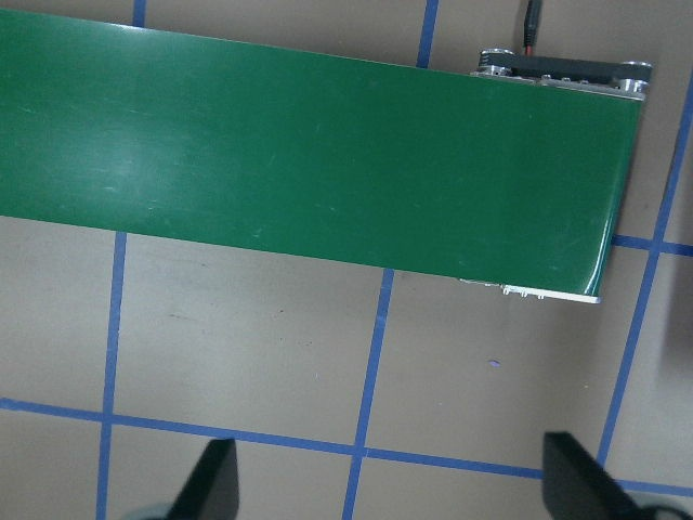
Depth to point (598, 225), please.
15.1 in
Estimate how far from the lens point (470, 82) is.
14.3 in
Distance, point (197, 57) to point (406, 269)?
8.6 in
